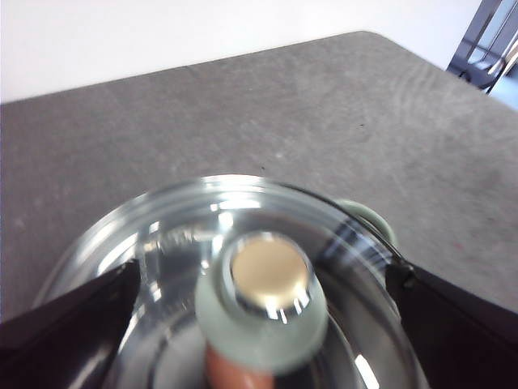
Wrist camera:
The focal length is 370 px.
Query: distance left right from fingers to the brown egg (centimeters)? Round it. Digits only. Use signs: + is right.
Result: -3
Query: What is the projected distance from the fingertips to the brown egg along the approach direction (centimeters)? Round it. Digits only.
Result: 8
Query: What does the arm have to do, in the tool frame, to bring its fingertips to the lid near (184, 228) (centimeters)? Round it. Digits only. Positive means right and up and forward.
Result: (-6, -5, 13)
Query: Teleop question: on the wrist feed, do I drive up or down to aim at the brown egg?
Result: down
